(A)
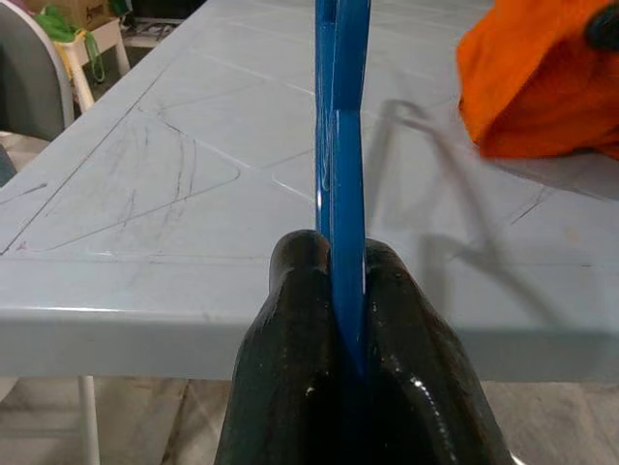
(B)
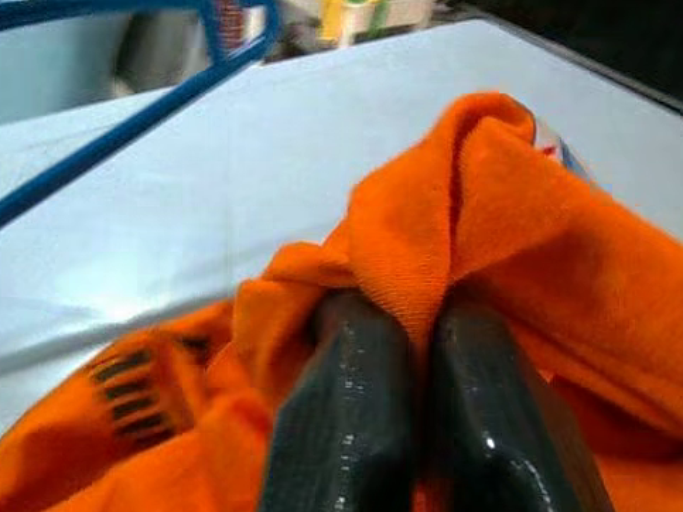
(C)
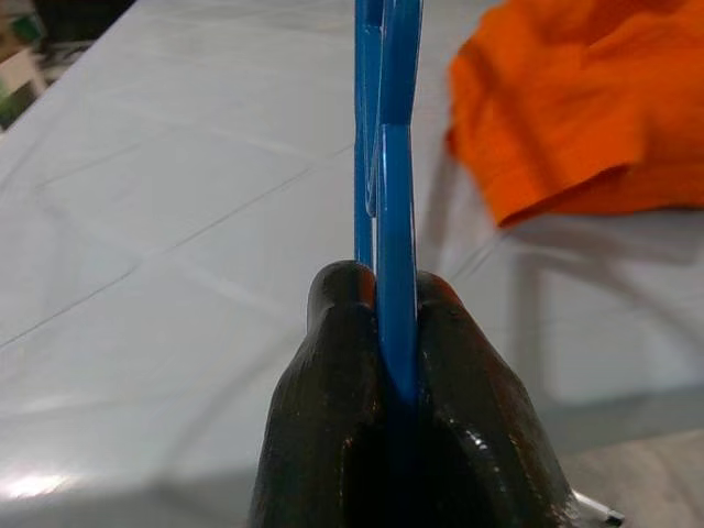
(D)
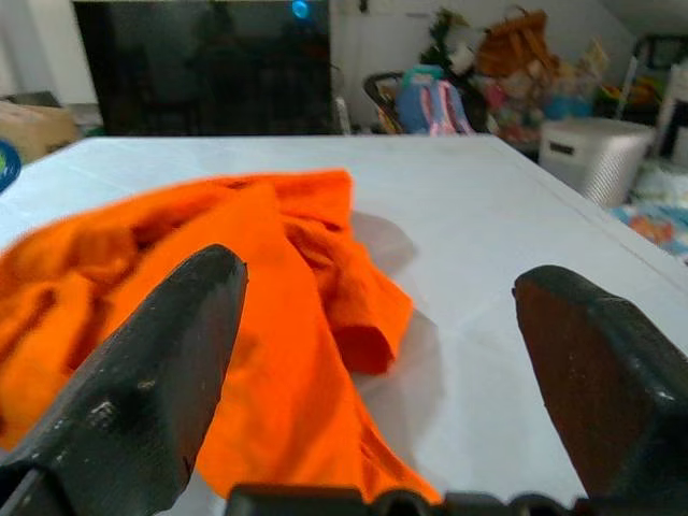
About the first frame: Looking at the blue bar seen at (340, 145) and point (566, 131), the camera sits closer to the blue bar seen at (340, 145).
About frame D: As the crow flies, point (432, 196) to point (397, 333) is 11.9 in.
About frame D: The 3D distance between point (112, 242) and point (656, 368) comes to 9.4 in.
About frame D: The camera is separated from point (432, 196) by 20.2 in.
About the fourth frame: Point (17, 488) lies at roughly 2.0 in from the camera.
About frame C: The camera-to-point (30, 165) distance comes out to 10.5 in.
